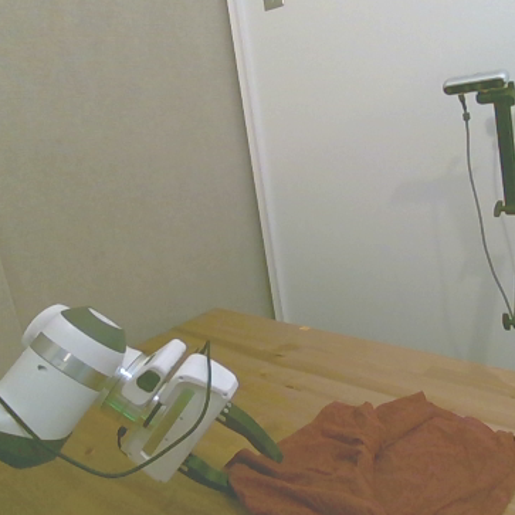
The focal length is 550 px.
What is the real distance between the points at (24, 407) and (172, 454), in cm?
21.8
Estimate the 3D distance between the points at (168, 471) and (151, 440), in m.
0.050
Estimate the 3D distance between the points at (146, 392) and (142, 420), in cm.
5.2
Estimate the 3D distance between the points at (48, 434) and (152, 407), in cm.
13.5
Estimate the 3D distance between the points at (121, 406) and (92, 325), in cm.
13.0
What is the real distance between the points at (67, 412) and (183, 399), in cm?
14.2
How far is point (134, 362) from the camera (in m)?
0.694
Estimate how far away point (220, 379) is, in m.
0.670
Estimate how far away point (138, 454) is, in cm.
73.4
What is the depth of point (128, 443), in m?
0.732
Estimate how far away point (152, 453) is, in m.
0.728
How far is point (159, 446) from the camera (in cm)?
72.0
